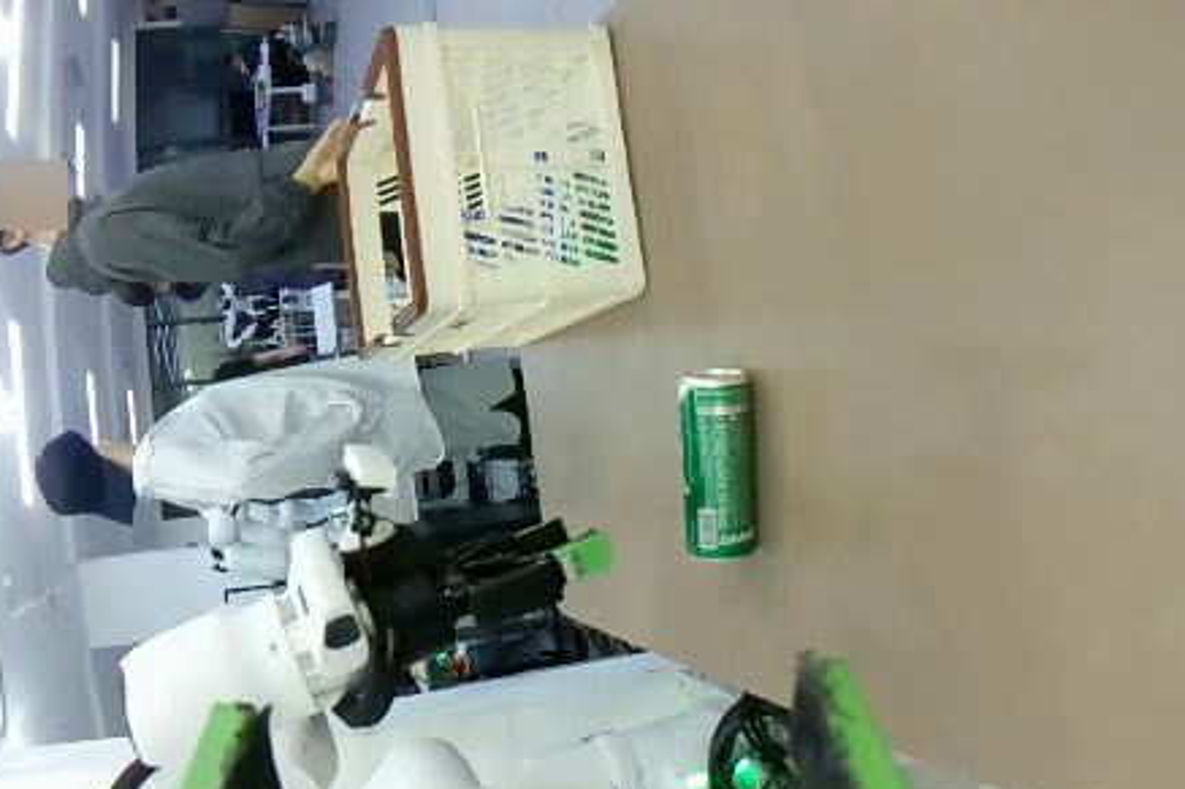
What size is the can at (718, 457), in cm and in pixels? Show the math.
Real size ~ 13.2 cm
Edge pixels: (716, 369), (721, 559)
Apparent size = sqrt((721 - 716)**2 + (559 - 369)**2) = 190 px
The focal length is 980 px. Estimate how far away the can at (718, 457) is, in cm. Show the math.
Depth = focal length * real size / apparent size = 980 * 13.2 / 190 = 68.1 cm
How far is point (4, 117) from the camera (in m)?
4.22
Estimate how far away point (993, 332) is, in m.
0.45
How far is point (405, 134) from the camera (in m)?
0.76
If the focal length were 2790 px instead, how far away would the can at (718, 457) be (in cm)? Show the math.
Depth = focal length * real size / apparent size = 2790 * 13.2 / 190 = 193.8 cm
